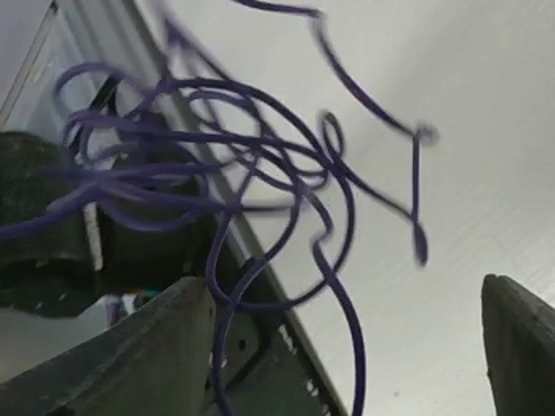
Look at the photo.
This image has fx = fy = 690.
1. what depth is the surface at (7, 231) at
From the viewpoint of this photo, the surface at (7, 231) is 342 mm away.
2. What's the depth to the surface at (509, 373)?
The z-distance from the camera to the surface at (509, 373) is 119 mm.
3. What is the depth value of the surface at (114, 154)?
In this image, the depth of the surface at (114, 154) is roughly 521 mm.
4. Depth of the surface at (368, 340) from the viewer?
In camera coordinates, the surface at (368, 340) has a depth of 338 mm.
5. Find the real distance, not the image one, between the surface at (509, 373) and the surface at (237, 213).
Straight-line distance, the surface at (509, 373) to the surface at (237, 213): 307 mm.
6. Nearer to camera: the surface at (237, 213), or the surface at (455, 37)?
Comparing the surface at (237, 213) with the surface at (455, 37), the nearer to the camera is the surface at (455, 37).
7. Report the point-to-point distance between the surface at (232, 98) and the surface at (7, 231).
The surface at (7, 231) lies at a distance from the surface at (232, 98) of about 157 mm.
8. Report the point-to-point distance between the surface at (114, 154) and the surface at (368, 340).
The surface at (114, 154) and the surface at (368, 340) are 266 mm apart.
